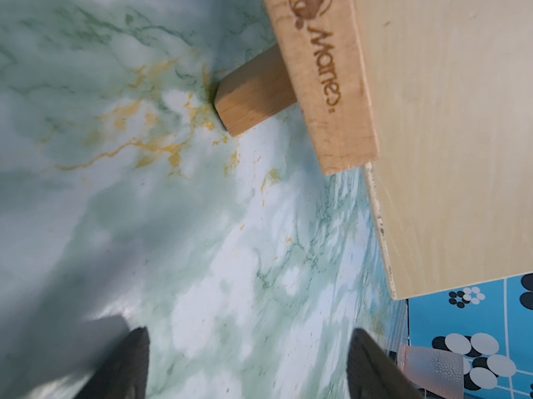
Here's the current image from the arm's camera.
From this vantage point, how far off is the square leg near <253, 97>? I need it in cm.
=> It's 12 cm away.
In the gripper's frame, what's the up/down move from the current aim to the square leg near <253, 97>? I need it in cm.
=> That's 6 cm up, gripper frame.
